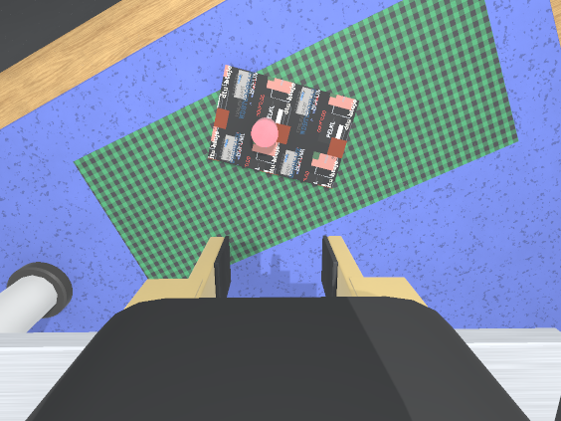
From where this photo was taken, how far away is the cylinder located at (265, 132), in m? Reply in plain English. The z-distance from the camera to the cylinder located at (265, 132) is 0.414 metres.
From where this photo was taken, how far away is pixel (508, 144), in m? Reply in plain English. The z-distance from the camera to pixel (508, 144) is 0.503 metres.
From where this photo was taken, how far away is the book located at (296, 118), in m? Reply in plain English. The z-distance from the camera to the book located at (296, 118) is 0.469 metres.
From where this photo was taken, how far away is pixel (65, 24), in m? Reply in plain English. The z-distance from the camera to pixel (65, 24) is 1.034 metres.
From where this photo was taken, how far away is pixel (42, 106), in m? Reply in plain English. The z-distance from the camera to pixel (42, 106) is 0.471 metres.
